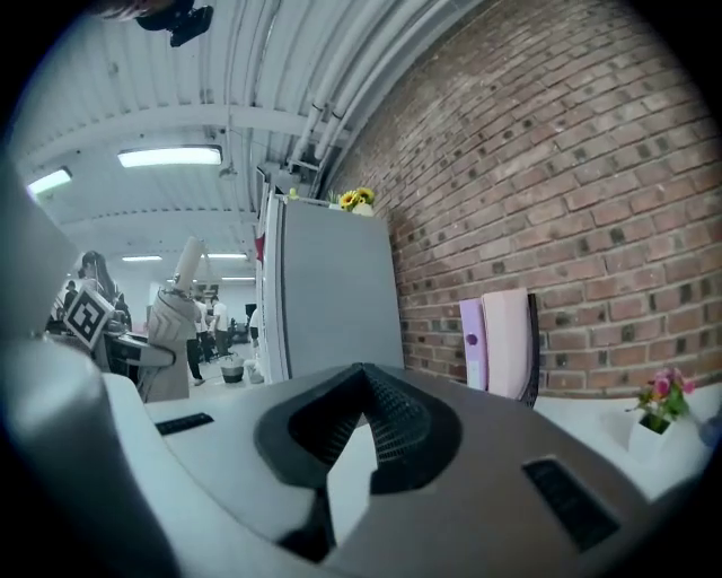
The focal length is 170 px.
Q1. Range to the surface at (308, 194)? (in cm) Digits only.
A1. 206.7

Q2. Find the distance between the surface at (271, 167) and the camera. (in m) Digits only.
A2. 1.674

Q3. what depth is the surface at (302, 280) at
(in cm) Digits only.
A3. 57.4

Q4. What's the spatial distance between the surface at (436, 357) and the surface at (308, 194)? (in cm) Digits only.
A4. 228.0

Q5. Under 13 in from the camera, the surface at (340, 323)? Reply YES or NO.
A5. NO

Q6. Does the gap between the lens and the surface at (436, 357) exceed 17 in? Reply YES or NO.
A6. YES

